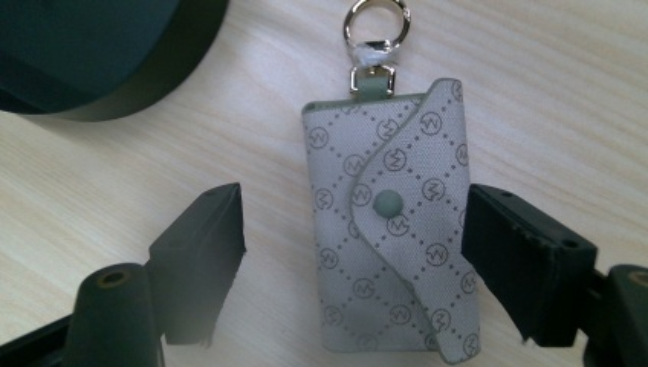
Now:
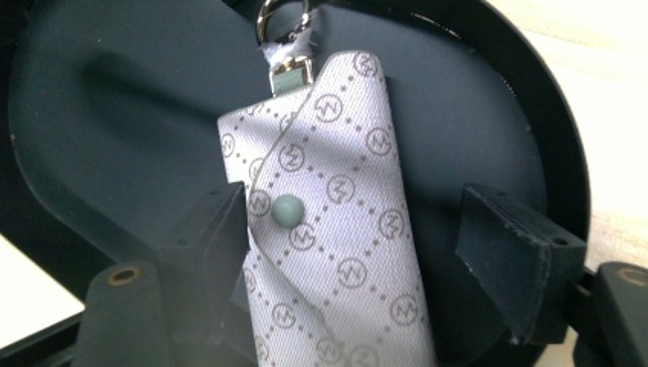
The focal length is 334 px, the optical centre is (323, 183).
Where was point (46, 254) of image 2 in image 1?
out of view
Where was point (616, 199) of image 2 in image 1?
out of view
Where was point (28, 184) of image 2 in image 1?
out of view
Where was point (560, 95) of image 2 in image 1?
out of view
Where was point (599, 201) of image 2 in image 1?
out of view
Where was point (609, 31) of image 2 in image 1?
out of view
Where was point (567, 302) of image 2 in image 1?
on the gripper
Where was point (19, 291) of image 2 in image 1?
out of view
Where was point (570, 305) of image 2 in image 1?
on the gripper
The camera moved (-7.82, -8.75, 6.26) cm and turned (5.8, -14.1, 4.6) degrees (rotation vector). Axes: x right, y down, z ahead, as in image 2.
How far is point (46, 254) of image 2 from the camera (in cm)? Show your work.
Same point in image 1: out of view, so can't triangulate
Estimated depth ≈ 15.4 cm
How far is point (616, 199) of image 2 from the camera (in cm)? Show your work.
Same point in image 1: out of view, so can't triangulate
Estimated depth ≈ 9.7 cm
